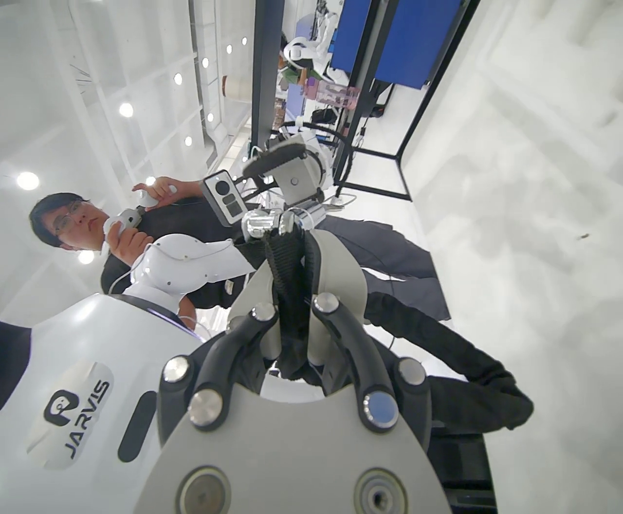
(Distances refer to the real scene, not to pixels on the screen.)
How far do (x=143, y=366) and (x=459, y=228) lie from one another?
0.506m

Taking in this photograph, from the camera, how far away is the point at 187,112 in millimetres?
4680

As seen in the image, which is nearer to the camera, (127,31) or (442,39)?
(442,39)

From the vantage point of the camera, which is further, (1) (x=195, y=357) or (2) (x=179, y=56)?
(2) (x=179, y=56)

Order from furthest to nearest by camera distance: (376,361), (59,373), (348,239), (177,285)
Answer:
(348,239)
(177,285)
(59,373)
(376,361)

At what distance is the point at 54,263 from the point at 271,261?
14.221ft

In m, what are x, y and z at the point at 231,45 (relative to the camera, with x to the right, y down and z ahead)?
(-1.693, -4.525, 5.021)

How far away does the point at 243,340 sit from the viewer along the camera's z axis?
0.073m

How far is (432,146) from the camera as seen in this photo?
514mm

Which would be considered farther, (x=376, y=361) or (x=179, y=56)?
(x=179, y=56)

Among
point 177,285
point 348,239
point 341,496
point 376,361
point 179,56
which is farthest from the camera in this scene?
point 179,56

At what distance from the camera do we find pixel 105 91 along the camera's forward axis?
318.0 centimetres

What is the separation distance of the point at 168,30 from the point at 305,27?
2701mm

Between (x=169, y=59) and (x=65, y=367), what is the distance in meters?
5.618

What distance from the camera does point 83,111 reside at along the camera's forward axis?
2.972 metres

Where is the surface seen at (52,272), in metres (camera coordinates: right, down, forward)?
(-3.359, 0.353, 2.863)

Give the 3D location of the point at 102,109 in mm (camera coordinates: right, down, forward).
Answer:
(-3007, -2011, 3215)

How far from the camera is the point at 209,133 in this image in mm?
5196

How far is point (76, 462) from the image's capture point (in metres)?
0.187

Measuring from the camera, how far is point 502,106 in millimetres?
336

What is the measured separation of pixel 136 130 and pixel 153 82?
0.895 metres

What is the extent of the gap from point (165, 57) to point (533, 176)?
564.3 centimetres

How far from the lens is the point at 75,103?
2.838 meters
